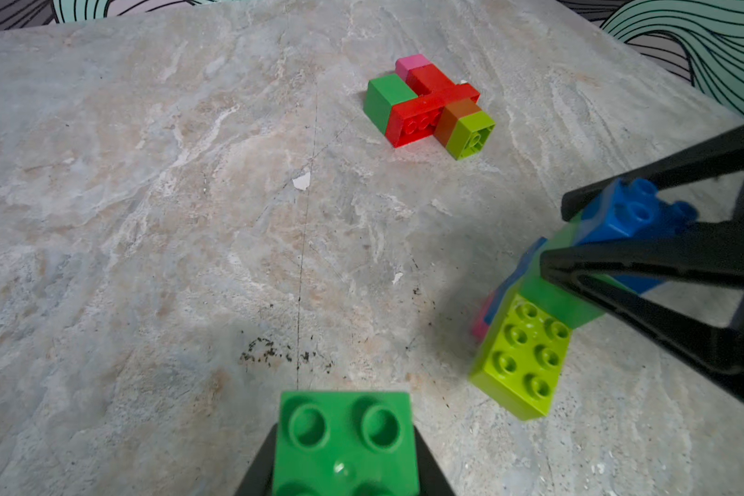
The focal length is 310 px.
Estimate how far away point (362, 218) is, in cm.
25.7
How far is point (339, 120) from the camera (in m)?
0.315
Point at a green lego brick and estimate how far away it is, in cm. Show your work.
Position in the image: (344, 480)
Endpoints: (275, 460), (415, 460)
Span in pixels = 415 - 275 = 140 px
Actual span ~ 3.1 cm
Depth = focal length * actual span / span in pixels = 310 * 3.1 / 140 = 6.9 cm
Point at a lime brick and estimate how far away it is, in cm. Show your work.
Position in the image: (521, 355)
Endpoints: (502, 405), (546, 312)
Span in pixels = sqrt((546 - 502)**2 + (405 - 312)**2) = 103 px
Actual span ~ 5.0 cm
Depth = focal length * actual span / span in pixels = 310 * 5.0 / 103 = 15.0 cm
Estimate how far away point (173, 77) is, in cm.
32.4
